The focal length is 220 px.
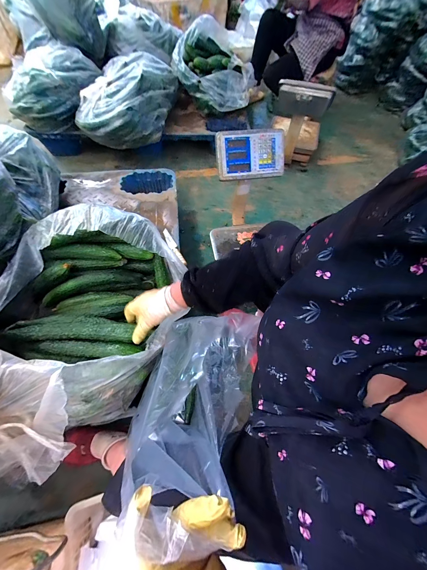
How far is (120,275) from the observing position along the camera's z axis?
2.081 ft

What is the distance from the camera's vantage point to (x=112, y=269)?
67.0 cm

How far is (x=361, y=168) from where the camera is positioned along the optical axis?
57.64 inches

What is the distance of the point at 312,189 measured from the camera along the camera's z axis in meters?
1.305

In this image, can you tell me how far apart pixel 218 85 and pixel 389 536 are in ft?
5.085

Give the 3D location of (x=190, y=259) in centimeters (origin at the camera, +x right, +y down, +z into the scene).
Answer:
(-10.5, -11.6, 100.4)

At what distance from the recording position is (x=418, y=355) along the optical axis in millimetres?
156

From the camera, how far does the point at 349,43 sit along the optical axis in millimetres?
1810

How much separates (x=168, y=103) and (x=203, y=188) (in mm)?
449

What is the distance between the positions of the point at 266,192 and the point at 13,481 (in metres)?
1.526

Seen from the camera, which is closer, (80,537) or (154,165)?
(80,537)

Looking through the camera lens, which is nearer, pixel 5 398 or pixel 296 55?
pixel 5 398

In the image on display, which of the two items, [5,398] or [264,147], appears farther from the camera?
[264,147]

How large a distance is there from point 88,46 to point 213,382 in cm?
176.9

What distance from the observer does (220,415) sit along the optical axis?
38.5 centimetres

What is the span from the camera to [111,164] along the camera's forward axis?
1370mm

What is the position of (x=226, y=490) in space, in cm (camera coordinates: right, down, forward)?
(1.5, 24.4, 26.6)

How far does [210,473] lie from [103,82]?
1.557 m

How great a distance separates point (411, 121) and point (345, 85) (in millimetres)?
838

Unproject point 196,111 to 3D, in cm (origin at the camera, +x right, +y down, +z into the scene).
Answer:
(-9.8, -98.9, 127.2)

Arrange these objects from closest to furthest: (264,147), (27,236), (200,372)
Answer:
(200,372) → (27,236) → (264,147)

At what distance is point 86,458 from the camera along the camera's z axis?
0.622 m

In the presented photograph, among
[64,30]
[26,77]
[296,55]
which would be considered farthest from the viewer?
[296,55]
